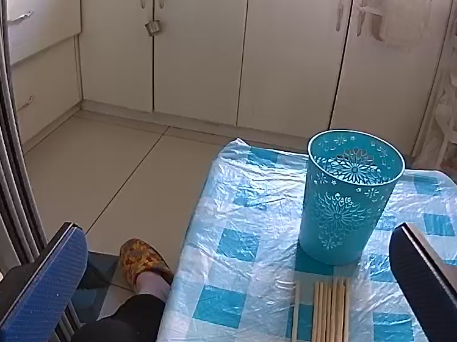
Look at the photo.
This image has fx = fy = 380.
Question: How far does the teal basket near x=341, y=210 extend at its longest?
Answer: approximately 192 mm

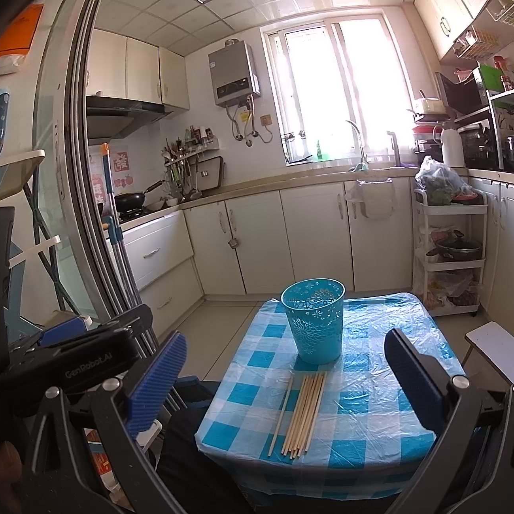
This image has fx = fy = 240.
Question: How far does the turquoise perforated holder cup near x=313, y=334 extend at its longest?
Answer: approximately 192 mm

